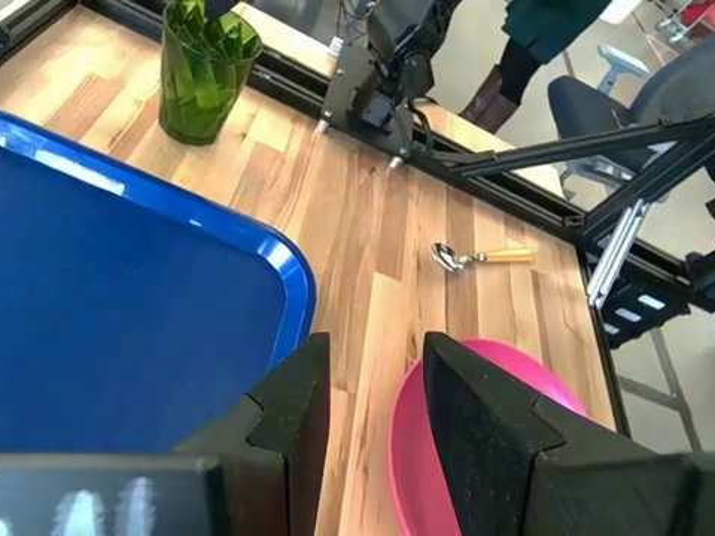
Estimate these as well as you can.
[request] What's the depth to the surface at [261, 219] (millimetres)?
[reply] About 486mm.
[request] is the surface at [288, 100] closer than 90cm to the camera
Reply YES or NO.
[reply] YES.
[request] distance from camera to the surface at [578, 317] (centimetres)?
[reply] About 64.0cm.
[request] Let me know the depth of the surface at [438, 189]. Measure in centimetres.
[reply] About 65.8cm.
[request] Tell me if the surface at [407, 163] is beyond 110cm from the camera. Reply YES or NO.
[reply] NO.
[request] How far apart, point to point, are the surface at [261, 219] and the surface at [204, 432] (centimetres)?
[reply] About 43.7cm.
